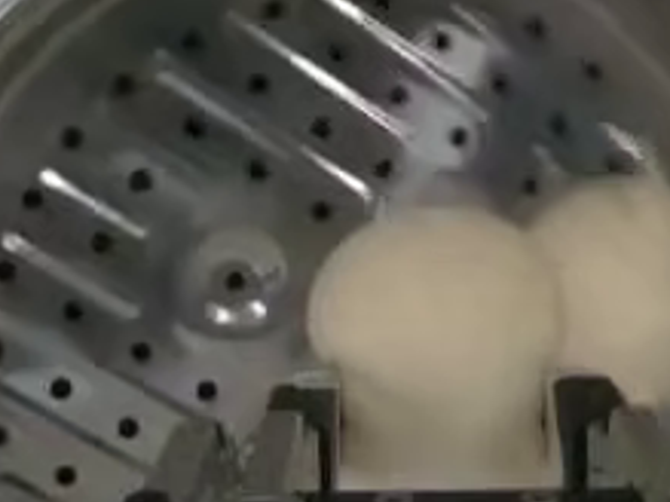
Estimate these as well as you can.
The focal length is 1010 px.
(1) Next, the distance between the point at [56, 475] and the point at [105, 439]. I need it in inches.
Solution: 0.8in
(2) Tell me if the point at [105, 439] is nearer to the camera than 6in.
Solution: no
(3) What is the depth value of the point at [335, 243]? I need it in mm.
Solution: 335mm
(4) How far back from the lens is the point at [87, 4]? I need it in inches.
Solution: 11.6in
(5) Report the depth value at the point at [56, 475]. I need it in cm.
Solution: 33.6cm
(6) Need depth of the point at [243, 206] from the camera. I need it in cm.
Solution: 32.9cm
